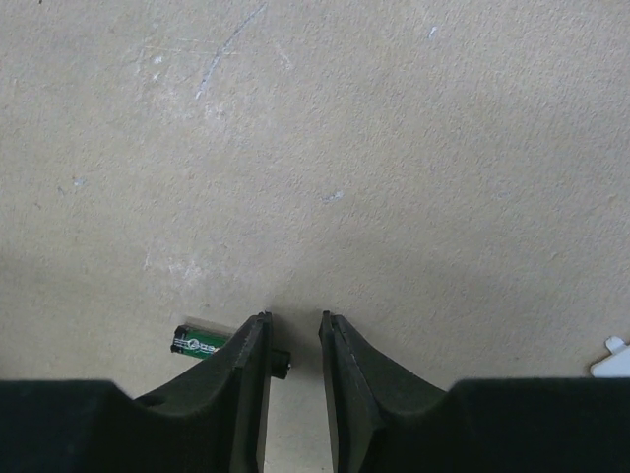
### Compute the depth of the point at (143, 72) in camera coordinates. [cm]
14.0

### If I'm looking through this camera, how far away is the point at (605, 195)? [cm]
13.8

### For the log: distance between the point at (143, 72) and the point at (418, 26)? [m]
0.090

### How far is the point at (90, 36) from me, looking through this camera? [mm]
139

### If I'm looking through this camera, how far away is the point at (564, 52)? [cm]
13.0

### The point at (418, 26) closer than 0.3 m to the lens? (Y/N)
Y

